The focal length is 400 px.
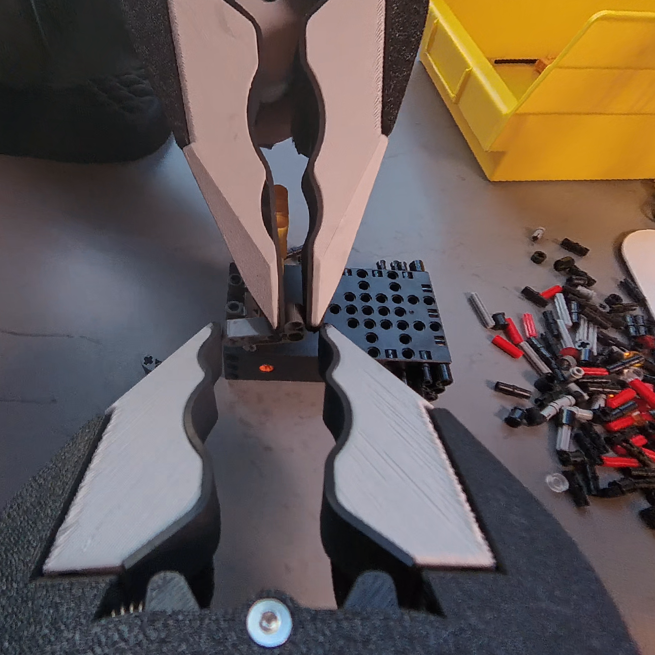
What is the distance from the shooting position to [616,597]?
166 mm

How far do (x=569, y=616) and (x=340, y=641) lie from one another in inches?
1.34

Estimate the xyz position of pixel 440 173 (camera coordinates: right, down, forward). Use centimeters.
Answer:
(7.6, -11.0, 32.2)

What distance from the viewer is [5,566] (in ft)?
0.17

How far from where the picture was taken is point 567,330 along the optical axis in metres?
0.25

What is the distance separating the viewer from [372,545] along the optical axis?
0.212ft

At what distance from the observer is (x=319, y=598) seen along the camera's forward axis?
5.62 inches

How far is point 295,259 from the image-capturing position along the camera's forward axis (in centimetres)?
22.4

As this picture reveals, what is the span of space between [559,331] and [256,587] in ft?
0.68

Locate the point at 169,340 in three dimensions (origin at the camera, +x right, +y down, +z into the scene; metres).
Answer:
(-0.085, 0.008, 0.197)

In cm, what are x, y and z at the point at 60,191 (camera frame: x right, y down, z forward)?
(-17.8, -8.7, 24.7)

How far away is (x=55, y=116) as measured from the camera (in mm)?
259

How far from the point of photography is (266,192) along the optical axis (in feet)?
0.43

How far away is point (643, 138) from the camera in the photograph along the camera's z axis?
314 mm

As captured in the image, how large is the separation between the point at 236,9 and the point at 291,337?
10.1cm
